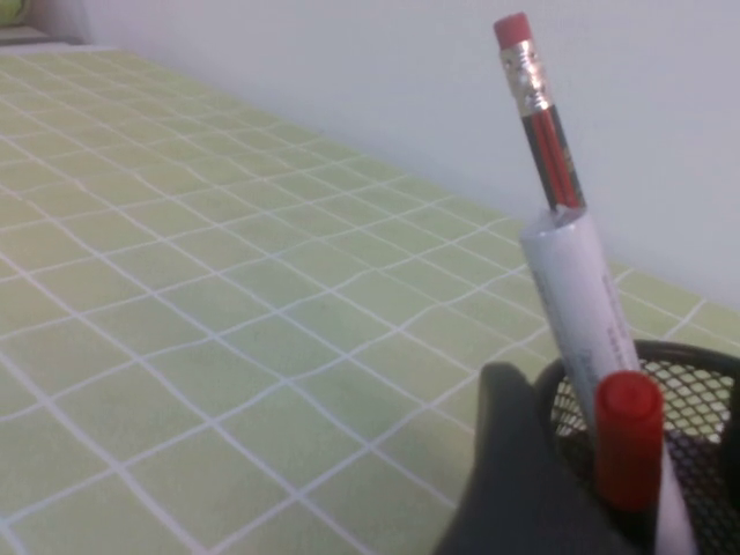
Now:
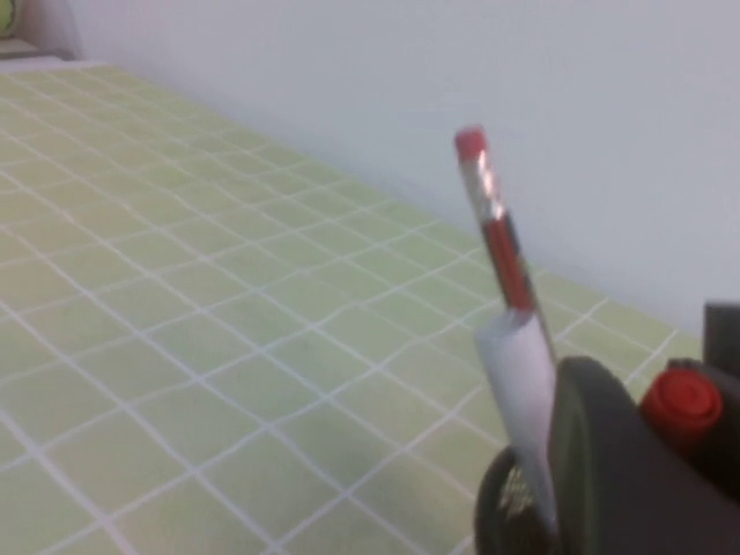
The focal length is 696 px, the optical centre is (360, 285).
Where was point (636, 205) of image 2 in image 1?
[661, 172]
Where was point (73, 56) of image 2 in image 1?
[82, 41]
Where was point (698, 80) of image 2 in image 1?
[725, 39]
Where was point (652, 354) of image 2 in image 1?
[680, 323]
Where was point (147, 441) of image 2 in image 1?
[162, 393]
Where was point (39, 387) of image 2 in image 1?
[51, 341]
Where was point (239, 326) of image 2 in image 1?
[255, 288]
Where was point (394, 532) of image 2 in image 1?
[421, 485]
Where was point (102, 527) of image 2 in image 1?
[116, 475]
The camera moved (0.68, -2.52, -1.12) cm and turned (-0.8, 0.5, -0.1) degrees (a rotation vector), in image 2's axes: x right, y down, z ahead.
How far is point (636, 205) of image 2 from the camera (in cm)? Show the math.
Same point in image 1: (661, 172)
Lens distortion: small
With the camera's turn undone = (661, 172) rotated by (0.8, -0.5, 0.1) degrees = (655, 163)
Parallax in y = 163 - 205 = -42 px
Pixels from centre = 163 - 285 = -122 px
Depth = (focal length × move down - pixels from centre × move ahead) / parallax = (696 × (-2.52) - (-122) × (-1.12)) / (-42) = (-1753.92 - 136.64) / (-42) = -1890.56 / (-42) = 45.0 cm
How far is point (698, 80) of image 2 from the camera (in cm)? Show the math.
Same point in image 1: (725, 39)
Lens distortion: small
With the camera's turn undone = (725, 39) rotated by (0.8, -0.5, 0.1) degrees = (720, 30)
Parallax in y = 30 - 80 = -50 px
Pixels from centre = 30 - 285 = -255 px
Depth = (focal length × move down - pixels from centre × move ahead) / parallax = (696 × (-2.52) - (-255) × (-1.12)) / (-50) = (-1753.92 - 285.6) / (-50) = -2039.52 / (-50) = 40.8 cm
